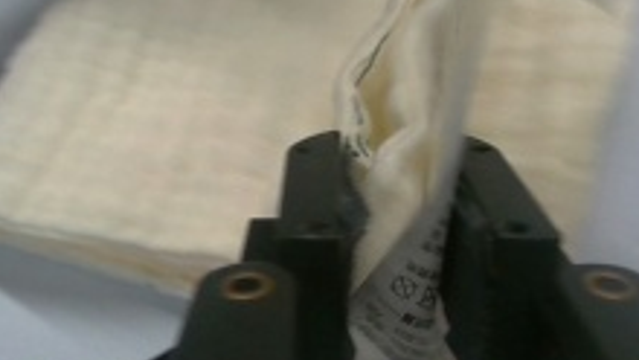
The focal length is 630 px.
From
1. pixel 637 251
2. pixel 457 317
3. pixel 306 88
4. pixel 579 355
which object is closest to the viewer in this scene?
pixel 579 355

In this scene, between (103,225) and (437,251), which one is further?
(103,225)

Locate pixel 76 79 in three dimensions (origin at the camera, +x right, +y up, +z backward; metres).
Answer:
(-0.064, 0.027, -0.166)

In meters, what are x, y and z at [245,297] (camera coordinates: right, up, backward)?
(-0.008, -0.013, -0.069)

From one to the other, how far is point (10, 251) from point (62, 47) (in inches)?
2.23

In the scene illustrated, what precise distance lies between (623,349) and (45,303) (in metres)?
0.143

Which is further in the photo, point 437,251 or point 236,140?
point 236,140

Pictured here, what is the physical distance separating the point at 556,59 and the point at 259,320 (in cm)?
11.0

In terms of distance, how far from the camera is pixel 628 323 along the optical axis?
0.062 meters

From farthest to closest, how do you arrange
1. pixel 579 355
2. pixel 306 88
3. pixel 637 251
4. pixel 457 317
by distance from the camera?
pixel 306 88, pixel 637 251, pixel 457 317, pixel 579 355

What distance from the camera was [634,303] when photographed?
2.59 inches

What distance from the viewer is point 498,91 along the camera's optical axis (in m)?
0.145

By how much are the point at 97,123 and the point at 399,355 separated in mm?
100

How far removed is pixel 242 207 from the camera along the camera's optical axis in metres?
0.132

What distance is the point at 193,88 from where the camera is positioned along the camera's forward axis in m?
0.162

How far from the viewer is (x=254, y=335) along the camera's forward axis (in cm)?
6.3

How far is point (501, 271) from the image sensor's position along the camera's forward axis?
73 millimetres

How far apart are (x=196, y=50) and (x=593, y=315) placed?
0.129m

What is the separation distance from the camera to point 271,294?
69mm

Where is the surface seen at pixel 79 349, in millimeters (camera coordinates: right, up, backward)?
(-57, -40, -153)

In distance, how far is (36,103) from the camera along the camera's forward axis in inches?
6.44

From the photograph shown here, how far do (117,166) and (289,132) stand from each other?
4.0cm

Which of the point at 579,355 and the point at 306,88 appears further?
the point at 306,88
